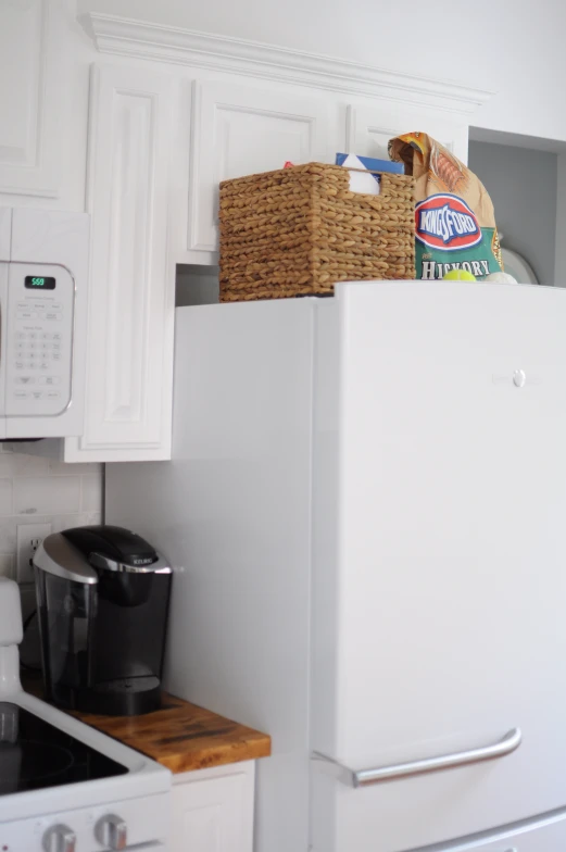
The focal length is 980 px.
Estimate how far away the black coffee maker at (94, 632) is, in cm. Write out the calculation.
Edges: (102, 525), (102, 714)
Actual span ≈ 35.5 cm
Span in pixels = 714 - 525 = 189 px
Distance from the camera = focal length · actual span / span in pixels = 980 · 35.5 / 189 = 184.1 cm
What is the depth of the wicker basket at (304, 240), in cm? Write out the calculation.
Edges: (219, 236), (414, 223)
Actual span ≈ 36.1 cm
Span in pixels = √((414 - 219)² + (236 - 223)²) = 195 px
Distance from the camera = focal length · actual span / span in pixels = 980 · 36.1 / 195 = 181.4 cm
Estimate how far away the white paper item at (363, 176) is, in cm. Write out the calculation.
Edges: (353, 153), (365, 195)
Actual span ≈ 7.9 cm
Span in pixels = √((365 - 353)² + (195 - 153)²) = 44 px
Distance from the camera = focal length · actual span / span in pixels = 980 · 7.9 / 44 = 176.0 cm
